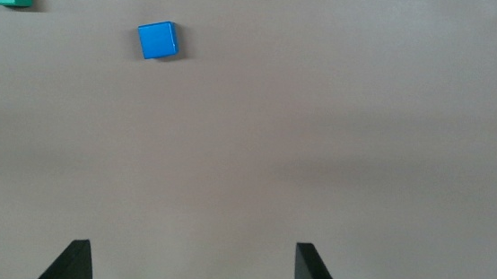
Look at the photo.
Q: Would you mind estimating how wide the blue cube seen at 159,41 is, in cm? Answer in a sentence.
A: Width-wise, the blue cube seen at 159,41 comes in at 5.3 centimeters.
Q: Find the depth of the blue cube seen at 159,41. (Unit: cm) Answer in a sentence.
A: The camera is separated from the blue cube seen at 159,41 by 52.0 centimeters.
